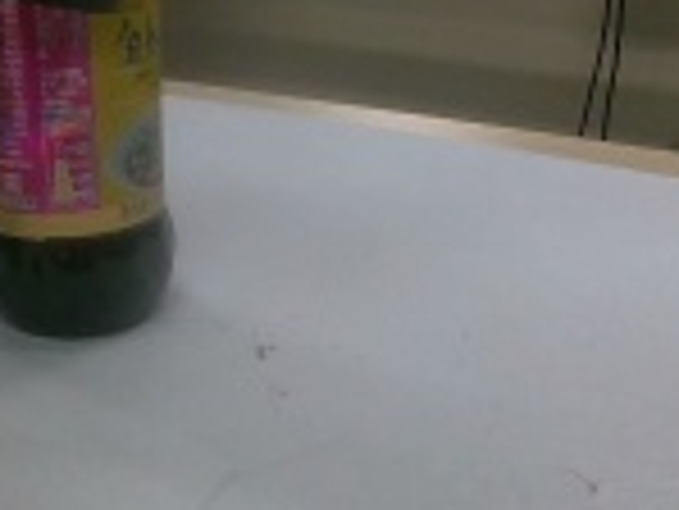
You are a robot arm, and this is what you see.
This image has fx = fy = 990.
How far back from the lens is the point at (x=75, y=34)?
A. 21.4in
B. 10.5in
B

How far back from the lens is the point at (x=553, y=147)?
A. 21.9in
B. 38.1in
A

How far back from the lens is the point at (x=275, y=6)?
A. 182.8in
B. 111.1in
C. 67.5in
C

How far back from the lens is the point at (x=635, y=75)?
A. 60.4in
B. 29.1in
A

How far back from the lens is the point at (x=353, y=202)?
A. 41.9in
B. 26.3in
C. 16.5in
C

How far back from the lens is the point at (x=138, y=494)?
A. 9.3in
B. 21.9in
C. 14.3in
A

